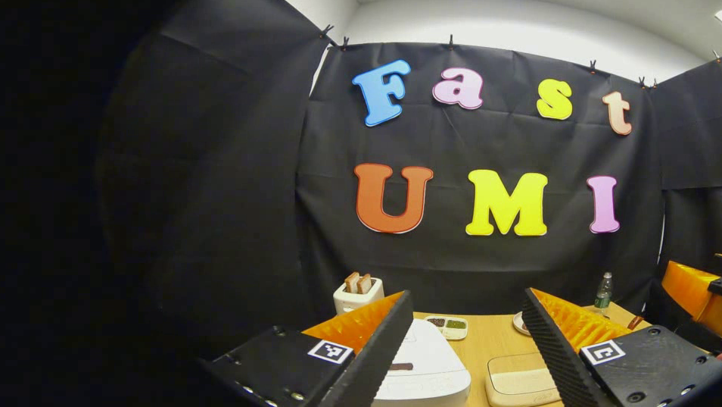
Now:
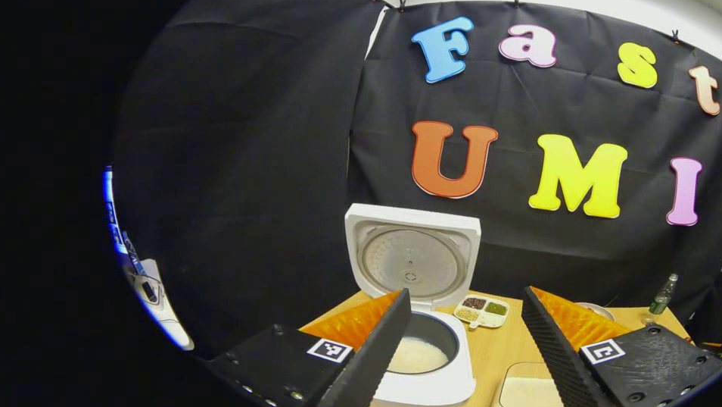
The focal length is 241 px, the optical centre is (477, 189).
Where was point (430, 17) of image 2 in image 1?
[370, 58]
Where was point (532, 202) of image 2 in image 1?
[468, 230]
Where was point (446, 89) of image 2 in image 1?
[385, 132]
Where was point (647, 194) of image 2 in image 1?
[570, 211]
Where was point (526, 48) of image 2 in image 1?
[456, 91]
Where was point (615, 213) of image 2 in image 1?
[543, 230]
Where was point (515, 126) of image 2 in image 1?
[448, 164]
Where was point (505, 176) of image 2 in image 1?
[442, 210]
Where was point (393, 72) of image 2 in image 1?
[334, 114]
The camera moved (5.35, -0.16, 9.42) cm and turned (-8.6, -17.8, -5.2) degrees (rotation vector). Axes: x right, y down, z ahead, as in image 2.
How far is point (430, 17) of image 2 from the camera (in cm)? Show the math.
Same point in image 1: (370, 58)
Lens distortion: too large to triangulate
Estimated depth ≈ 77.6 cm
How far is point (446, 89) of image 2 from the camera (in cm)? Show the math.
Same point in image 1: (385, 132)
Lens distortion: too large to triangulate
Estimated depth ≈ 81.8 cm
